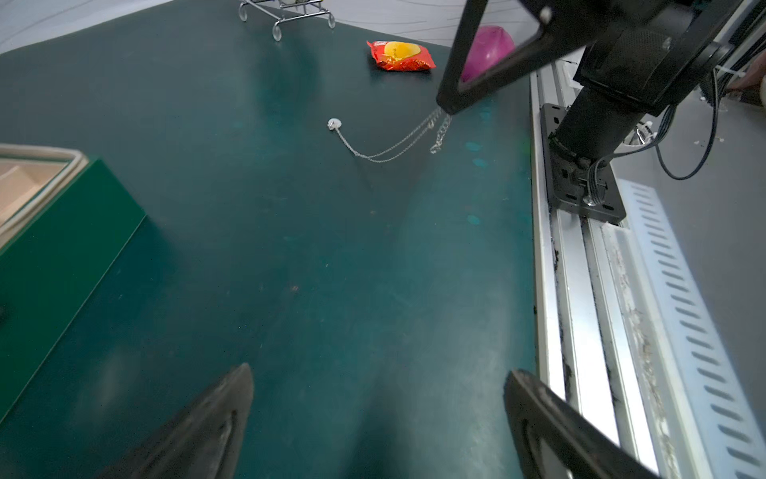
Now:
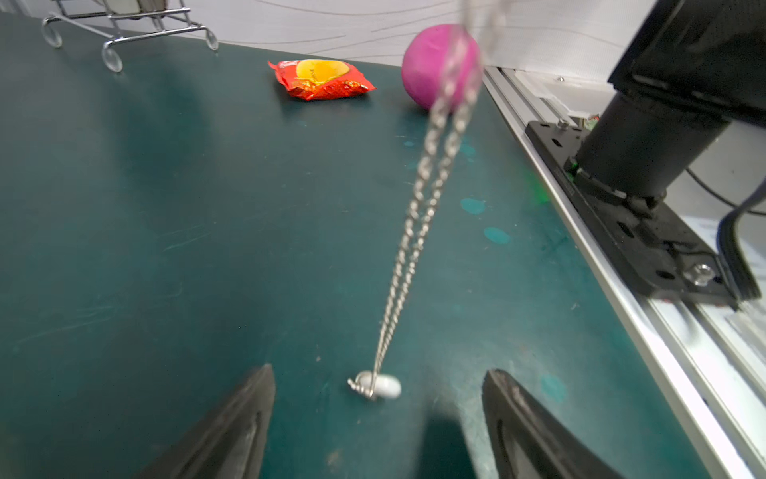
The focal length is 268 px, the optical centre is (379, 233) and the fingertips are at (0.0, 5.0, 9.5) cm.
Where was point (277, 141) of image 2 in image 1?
[361, 97]
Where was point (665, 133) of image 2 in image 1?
[602, 115]
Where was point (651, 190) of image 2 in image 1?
[595, 154]
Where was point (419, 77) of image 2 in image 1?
[464, 63]
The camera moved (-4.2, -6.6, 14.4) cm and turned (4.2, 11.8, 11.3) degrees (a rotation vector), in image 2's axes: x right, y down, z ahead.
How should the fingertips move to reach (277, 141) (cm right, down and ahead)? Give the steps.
Match in image 1: (361, 97)
Lens distortion: small, but non-square pixels can throw off triangulation
Estimated depth ≈ 22.7 cm
Right of the camera ≈ -8.6 cm
Down from the camera ≈ -7.3 cm
Offset = (right, down, depth) - fingertips = (-8.6, -7.3, 22.7) - (0.0, 5.0, 9.5) = (-8.6, -12.3, 13.2) cm
Would the fingertips close on that exact spot? no
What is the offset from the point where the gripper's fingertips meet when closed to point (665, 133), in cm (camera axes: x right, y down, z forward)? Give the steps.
Match in image 1: (602, 115)
Lens distortion: small
Without the rotation = (602, 115) rotated by (-4.2, -11.8, -11.3) degrees = (496, 120)
Parallax in x = 496 - 665 = -169 px
Pixels from centre = 496 - 379 = 117 px
Depth = (focal length · move right - pixels from centre · move ahead) / parallax = (268 · (-4.2) - 117 · 14.4) / (-169) = (-1125.6 - 1684.8) / (-169) = -2810.4 / (-169) = 16.6 cm
Right of the camera ≈ 17.8 cm
Down from the camera ≈ -5.8 cm
Offset = (right, down, depth) - fingertips = (17.8, -5.8, 16.6) - (0.0, 5.0, 9.5) = (17.8, -10.8, 7.1) cm
Would the fingertips close on that exact spot? no
